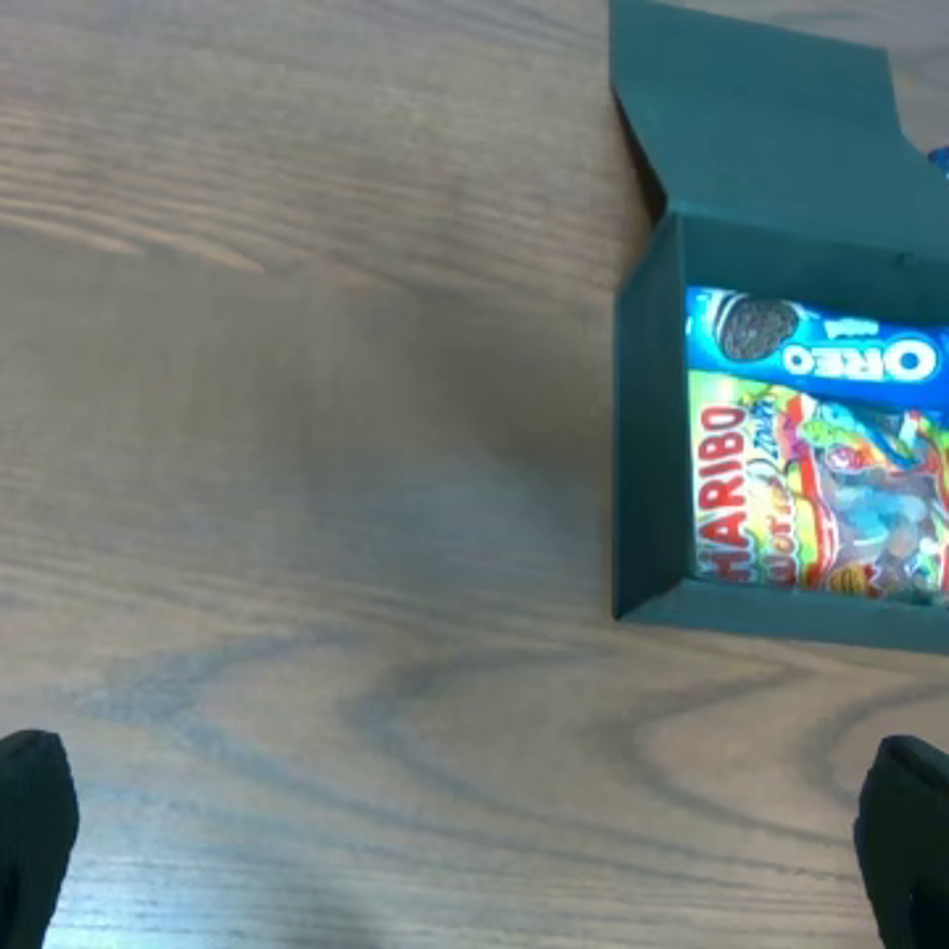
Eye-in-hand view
**Shift needed to aim at the matte black square cardboard box at [807, 209], excluding any forward motion? Use inches.**
right: 6.8 inches, up: 0.2 inches

**Along the gripper's forward direction, how far do the fingertips have left to the matte black square cardboard box at [807, 209]? Use inches.**
approx. 14.5 inches

